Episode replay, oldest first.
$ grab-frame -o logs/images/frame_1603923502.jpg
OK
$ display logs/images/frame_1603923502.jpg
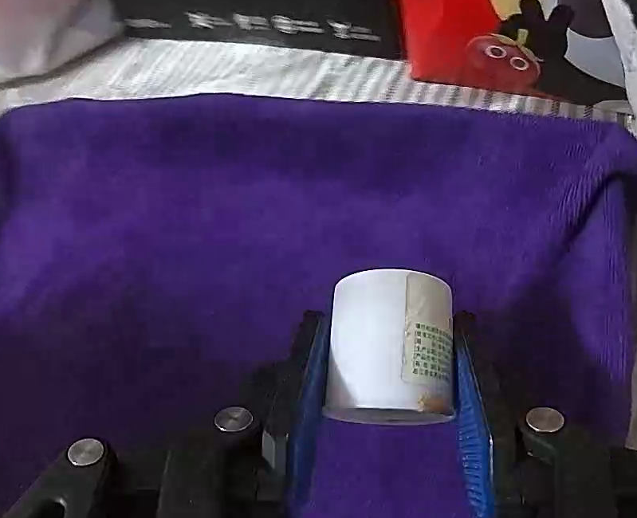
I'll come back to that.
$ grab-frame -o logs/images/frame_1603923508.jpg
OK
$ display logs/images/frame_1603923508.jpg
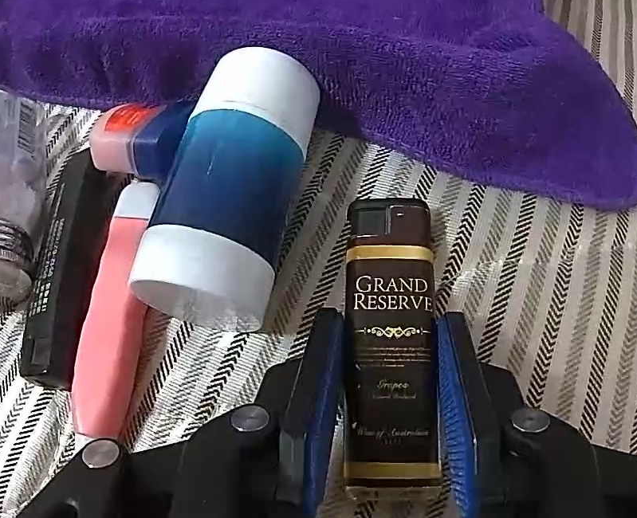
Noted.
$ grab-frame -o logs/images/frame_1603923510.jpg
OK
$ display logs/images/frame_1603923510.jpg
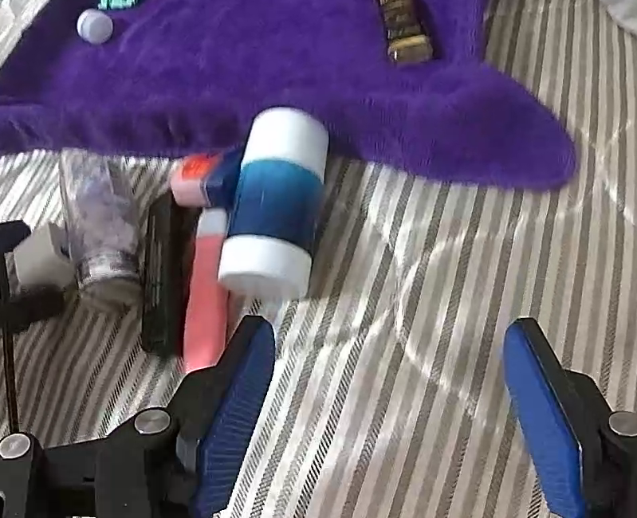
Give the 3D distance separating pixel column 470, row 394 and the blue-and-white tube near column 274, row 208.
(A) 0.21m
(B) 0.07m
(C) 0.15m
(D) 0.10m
D
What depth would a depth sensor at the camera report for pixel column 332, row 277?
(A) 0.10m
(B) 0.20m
B
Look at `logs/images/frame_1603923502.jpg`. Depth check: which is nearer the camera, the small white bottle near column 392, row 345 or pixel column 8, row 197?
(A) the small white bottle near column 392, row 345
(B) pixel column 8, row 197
A
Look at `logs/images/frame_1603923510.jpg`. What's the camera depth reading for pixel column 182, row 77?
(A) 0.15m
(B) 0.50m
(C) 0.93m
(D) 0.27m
D
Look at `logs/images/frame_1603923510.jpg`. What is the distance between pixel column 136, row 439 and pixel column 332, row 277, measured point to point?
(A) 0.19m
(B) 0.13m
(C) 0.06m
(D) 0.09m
B
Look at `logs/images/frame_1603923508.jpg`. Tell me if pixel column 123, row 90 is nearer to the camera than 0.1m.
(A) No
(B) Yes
A
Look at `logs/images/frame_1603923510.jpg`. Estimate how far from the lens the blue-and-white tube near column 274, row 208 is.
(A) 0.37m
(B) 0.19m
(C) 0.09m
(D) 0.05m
B
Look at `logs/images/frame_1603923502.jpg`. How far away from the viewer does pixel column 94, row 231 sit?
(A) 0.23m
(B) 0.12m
A
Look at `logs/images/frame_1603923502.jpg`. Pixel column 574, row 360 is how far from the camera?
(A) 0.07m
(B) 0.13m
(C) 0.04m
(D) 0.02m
B
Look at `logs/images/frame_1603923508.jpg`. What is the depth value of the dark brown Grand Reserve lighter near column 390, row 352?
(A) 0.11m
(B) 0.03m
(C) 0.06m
A
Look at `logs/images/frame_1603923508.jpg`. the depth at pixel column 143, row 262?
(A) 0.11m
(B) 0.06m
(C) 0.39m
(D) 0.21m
A
